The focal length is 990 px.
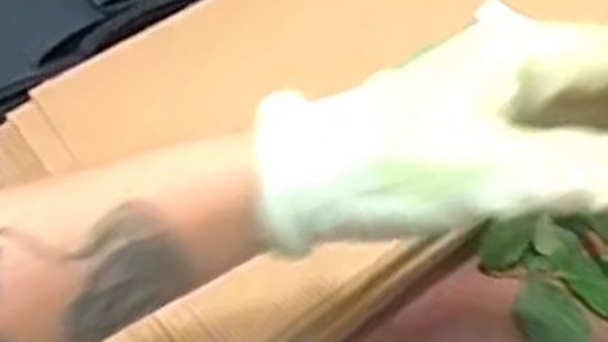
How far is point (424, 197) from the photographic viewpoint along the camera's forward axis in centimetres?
30.0

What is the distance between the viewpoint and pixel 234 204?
0.316m

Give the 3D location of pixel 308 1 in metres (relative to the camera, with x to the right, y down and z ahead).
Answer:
(0.003, -0.119, 0.686)

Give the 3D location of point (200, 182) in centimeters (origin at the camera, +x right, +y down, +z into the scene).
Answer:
(-3.3, 0.3, 31.6)

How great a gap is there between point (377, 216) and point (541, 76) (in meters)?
0.068

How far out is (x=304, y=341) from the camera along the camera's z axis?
21.31 inches

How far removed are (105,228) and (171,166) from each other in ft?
0.094

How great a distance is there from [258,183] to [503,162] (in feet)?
0.253

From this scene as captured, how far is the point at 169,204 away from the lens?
0.318m

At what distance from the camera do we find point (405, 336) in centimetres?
61.0

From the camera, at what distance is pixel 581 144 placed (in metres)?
0.293

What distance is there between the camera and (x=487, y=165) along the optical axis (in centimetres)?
29.5

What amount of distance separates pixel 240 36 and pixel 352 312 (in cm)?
21.6

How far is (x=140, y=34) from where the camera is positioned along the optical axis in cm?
62.3

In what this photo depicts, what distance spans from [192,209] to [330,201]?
0.044 metres

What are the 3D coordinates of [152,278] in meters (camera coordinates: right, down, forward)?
(-0.050, 0.035, 0.333)

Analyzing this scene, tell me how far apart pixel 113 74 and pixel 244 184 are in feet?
1.097

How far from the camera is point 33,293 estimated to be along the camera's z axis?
1.064 ft
